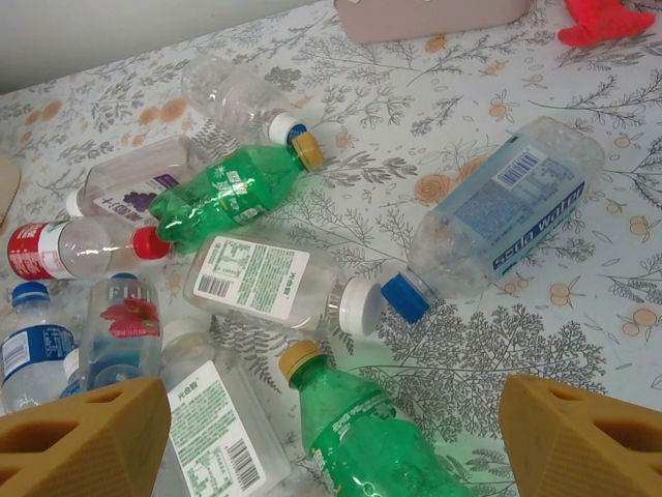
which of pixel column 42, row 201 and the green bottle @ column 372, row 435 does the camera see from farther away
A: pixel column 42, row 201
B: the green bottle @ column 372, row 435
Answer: A
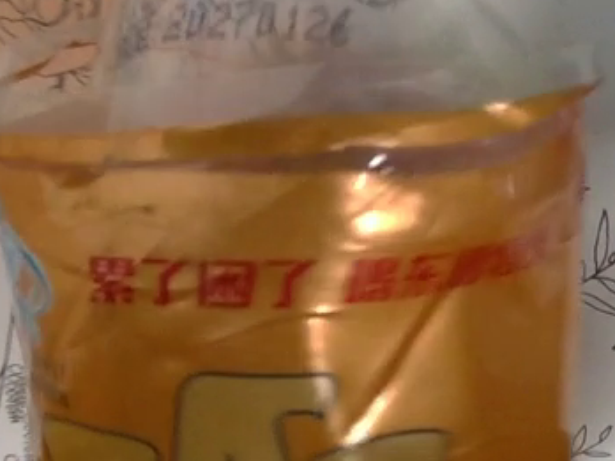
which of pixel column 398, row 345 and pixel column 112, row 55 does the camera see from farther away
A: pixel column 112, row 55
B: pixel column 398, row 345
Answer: A
